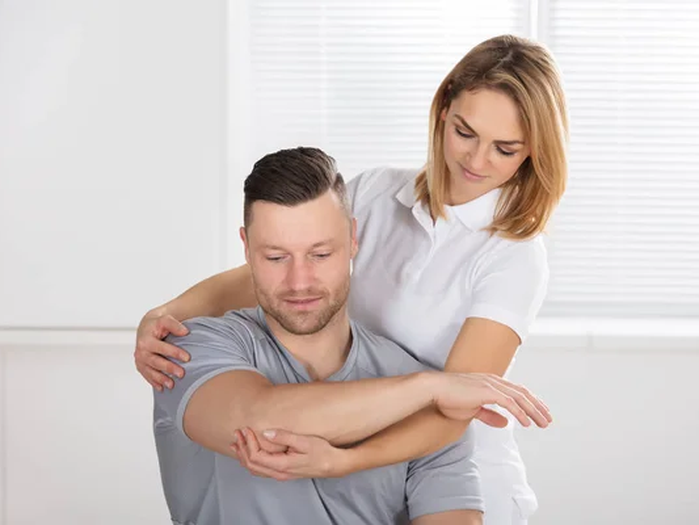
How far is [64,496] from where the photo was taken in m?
3.40

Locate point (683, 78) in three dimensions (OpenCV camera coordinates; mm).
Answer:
(1142, -629, 3512)

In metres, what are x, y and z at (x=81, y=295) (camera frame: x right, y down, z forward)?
(-0.83, 0.10, 3.23)

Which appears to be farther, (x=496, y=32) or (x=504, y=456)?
(x=496, y=32)

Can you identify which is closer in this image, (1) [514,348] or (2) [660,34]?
(1) [514,348]

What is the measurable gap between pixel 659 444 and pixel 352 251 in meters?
2.14

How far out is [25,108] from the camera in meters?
3.21

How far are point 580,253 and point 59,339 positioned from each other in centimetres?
175

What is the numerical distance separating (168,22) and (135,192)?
525 millimetres

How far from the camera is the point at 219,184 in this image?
3183 millimetres

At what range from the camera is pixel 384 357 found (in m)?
1.69

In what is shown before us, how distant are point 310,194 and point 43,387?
2090 millimetres

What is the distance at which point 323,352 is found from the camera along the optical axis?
1638 millimetres

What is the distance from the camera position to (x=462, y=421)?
1.53 metres

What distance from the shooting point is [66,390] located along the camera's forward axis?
11.0 ft

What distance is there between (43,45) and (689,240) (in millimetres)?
2227

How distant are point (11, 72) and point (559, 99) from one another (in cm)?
204

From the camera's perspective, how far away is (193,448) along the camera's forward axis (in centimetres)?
159

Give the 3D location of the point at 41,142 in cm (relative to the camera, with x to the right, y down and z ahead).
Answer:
(-95, -37, 321)

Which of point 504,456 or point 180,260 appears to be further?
point 180,260

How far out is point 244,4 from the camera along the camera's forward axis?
3.37 meters
